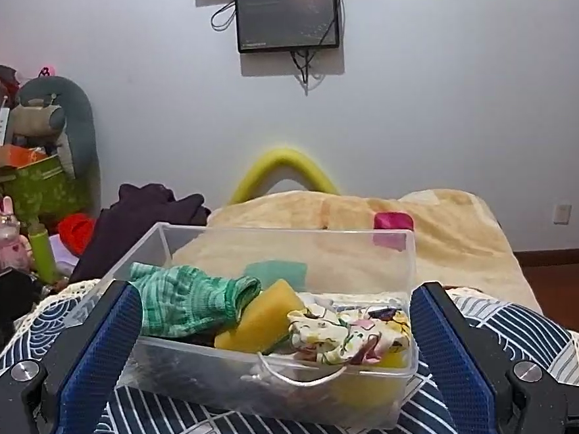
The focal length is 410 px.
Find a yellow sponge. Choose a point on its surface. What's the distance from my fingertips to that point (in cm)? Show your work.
Where the fingertips would meet: at (276, 297), depth ≈ 12.9 cm
Yellow sponge: at (262, 318), depth ≈ 25.9 cm
Forward = object depth - fingertip depth = 25.9 - 12.9 = 13.0 cm
Right of the fingertips ≈ -0.8 cm
Down from the fingertips ≈ 5.2 cm
Straight-line distance = √(forward² + right² + down²) = √(13.0² + (-0.8)² + 5.2²) = 14.0 cm
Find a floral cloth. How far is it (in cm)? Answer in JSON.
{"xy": [345, 335], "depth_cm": 21.8}
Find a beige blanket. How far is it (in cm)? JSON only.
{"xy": [338, 216], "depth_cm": 84.5}
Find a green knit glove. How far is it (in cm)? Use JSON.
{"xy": [187, 298], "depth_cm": 28.7}
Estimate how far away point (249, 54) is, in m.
1.579
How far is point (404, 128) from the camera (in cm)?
154.6
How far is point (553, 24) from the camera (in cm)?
127.4
